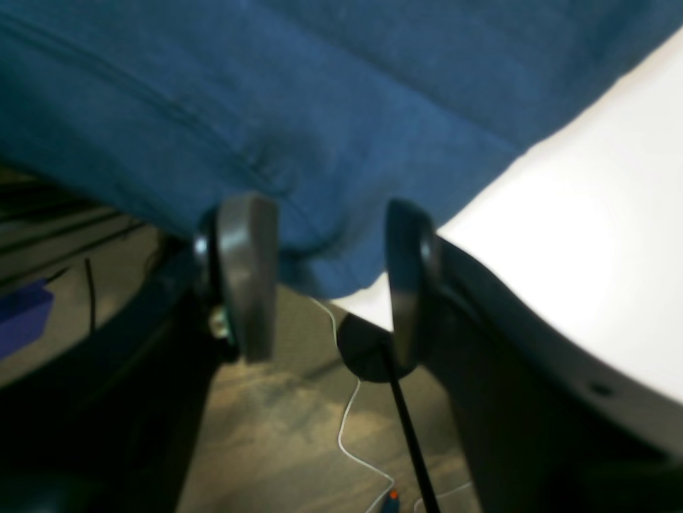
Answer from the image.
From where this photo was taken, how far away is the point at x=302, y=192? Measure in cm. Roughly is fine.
About 14 centimeters.
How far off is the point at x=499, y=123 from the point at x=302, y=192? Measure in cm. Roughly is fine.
~7 centimeters
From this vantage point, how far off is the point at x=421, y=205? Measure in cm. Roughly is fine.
I'd say 14 centimeters.
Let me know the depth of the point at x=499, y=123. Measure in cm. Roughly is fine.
Roughly 14 centimeters from the viewpoint.
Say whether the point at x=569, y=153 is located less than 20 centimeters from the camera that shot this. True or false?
True.
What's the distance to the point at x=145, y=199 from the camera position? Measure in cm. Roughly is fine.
It's 14 centimeters away.
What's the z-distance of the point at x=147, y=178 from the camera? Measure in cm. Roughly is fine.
Depth: 14 centimeters.
